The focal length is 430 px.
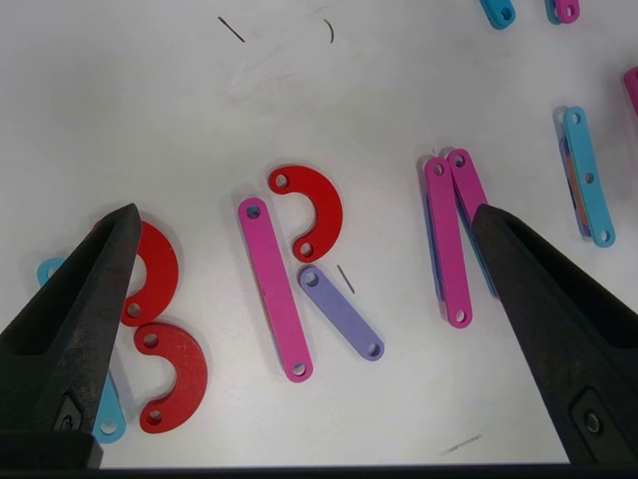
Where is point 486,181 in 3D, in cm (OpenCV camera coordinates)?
(13.2, -4.6, 35.6)

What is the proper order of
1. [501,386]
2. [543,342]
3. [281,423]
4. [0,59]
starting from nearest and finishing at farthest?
[543,342]
[0,59]
[281,423]
[501,386]

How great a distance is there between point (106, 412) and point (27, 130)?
182 mm

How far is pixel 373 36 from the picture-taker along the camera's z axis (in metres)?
0.321

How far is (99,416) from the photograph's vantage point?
0.253 meters

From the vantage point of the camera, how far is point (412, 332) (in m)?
0.337

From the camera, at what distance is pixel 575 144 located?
14.68 inches

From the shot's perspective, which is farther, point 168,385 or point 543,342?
point 168,385

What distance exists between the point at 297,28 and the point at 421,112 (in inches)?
4.38

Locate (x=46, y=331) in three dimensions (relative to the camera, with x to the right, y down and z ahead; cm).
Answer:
(-5.0, 1.7, 7.4)

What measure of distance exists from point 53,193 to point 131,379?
0.129 m

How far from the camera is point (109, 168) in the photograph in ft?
0.859

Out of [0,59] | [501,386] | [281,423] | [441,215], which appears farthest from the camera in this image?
[501,386]

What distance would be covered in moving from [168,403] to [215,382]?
33 millimetres

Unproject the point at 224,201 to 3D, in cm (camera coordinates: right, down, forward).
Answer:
(-6.5, -2.6, 28.6)

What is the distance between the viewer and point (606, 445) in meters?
0.081

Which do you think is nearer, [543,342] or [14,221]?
[543,342]

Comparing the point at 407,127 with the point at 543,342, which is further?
the point at 407,127

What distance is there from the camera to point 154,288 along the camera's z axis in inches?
10.46

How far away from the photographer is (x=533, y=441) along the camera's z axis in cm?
37.6

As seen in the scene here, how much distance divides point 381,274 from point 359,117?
0.384 ft

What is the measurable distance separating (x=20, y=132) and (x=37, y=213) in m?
0.050

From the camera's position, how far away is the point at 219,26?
0.283 metres
